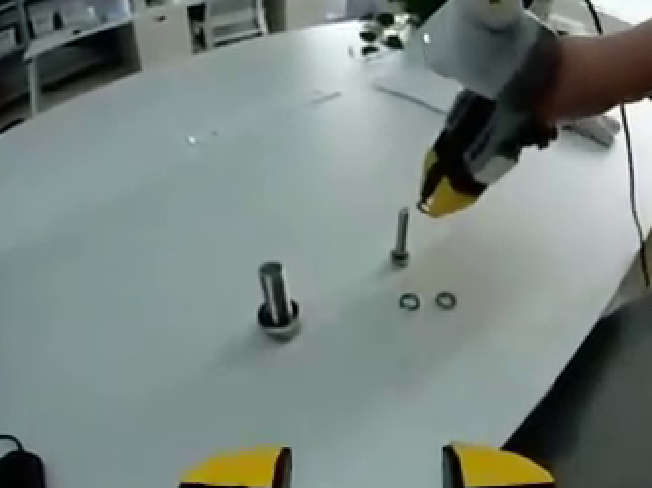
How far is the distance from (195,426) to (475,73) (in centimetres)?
30.7

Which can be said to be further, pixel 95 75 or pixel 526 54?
pixel 95 75

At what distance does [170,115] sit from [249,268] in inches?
18.76

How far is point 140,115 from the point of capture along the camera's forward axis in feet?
2.448

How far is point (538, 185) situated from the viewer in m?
0.502

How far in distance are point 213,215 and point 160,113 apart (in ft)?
1.303

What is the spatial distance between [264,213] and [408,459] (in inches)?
12.14

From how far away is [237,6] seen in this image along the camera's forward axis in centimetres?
290.2

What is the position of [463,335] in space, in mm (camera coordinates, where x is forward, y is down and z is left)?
(329, 76, -115)

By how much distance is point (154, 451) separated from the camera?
0.849 feet

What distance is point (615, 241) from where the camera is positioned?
1.352 feet

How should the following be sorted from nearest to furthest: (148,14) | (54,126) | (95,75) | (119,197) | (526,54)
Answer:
1. (526,54)
2. (119,197)
3. (54,126)
4. (148,14)
5. (95,75)

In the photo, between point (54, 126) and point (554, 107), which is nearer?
point (554, 107)

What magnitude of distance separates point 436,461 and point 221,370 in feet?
0.582

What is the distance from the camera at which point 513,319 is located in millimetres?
338

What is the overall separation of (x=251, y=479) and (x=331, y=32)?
1.331m

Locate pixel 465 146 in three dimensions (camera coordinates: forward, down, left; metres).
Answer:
(0.307, -0.077, -0.108)

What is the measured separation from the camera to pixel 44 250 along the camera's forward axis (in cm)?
44.0

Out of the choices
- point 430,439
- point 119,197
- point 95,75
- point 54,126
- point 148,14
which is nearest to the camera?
point 430,439

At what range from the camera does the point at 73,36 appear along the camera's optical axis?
2397 millimetres

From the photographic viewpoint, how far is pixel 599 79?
0.213 metres

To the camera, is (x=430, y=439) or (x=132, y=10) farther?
(x=132, y=10)

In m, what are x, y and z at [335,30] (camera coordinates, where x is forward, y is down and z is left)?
(1.233, -0.698, -0.022)
